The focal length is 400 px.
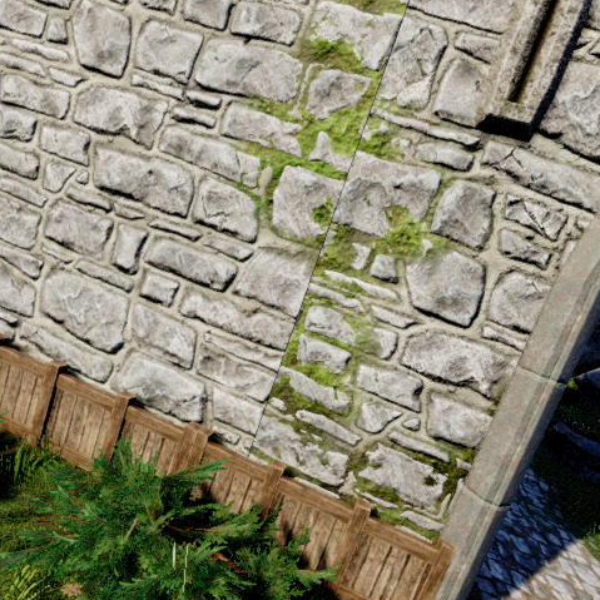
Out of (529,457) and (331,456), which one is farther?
(331,456)

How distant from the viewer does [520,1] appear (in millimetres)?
3755

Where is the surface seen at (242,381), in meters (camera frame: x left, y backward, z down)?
(0.67, -4.66, 0.96)

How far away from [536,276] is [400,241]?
1.35m

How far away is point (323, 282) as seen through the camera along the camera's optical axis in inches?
171

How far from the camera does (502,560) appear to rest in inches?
238

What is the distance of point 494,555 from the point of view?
6.10 m

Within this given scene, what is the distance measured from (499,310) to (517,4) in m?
2.85

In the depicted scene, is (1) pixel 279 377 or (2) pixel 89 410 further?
(2) pixel 89 410

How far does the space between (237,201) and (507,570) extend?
21.6 ft

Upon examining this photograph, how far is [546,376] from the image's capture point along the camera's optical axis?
12.0 ft

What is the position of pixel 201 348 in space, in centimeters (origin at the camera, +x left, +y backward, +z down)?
(117, -476, 59)

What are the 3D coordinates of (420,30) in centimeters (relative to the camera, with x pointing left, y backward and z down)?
(-119, -402, -265)

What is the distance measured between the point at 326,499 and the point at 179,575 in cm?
196

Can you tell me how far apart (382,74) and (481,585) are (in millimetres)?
6542

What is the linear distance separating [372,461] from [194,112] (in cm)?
438

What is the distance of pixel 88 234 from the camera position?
5.04 m

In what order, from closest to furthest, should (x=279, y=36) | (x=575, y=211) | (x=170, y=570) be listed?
1. (x=170, y=570)
2. (x=575, y=211)
3. (x=279, y=36)

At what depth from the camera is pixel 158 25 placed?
185 inches

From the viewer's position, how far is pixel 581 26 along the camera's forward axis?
367 cm

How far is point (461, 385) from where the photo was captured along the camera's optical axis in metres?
4.06

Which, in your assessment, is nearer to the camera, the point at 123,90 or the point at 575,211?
the point at 575,211

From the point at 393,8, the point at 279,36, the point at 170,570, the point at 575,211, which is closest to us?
the point at 170,570
